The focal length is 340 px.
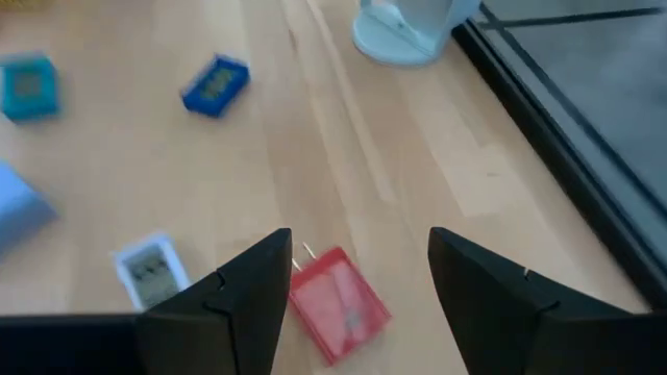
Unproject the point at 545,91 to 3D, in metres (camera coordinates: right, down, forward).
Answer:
(1.104, -0.492, 1.735)

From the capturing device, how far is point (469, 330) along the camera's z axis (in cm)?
8.2

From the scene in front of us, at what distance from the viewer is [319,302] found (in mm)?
201

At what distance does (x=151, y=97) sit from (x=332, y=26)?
0.702ft

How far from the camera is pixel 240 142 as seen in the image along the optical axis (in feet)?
0.946

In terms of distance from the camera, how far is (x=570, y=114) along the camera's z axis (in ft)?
5.449

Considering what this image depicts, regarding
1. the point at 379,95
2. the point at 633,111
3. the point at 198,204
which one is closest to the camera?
the point at 198,204

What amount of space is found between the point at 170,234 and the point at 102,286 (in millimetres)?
50

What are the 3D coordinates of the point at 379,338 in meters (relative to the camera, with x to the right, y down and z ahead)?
(0.030, 0.096, 0.213)

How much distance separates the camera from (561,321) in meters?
0.054

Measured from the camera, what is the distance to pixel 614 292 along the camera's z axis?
244 mm

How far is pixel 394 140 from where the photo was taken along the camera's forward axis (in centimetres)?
30.6

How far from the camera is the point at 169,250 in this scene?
0.720 feet

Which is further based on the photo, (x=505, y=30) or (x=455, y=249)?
(x=505, y=30)

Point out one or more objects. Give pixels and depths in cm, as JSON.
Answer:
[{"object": "red block", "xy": [336, 302], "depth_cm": 20.0}, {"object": "blue packet", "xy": [217, 84], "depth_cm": 30.5}]

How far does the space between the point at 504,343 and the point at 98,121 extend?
334 millimetres

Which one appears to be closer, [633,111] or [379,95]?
[379,95]

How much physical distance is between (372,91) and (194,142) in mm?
175
